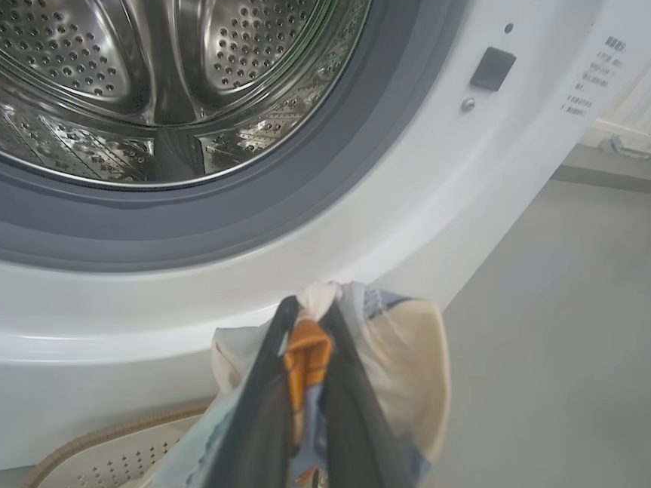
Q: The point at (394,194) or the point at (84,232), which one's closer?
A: the point at (84,232)
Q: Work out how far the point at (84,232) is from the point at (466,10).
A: about 0.238m
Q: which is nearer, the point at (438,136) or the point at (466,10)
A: the point at (466,10)
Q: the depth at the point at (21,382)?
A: about 0.246m
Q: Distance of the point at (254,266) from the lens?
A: about 0.255m
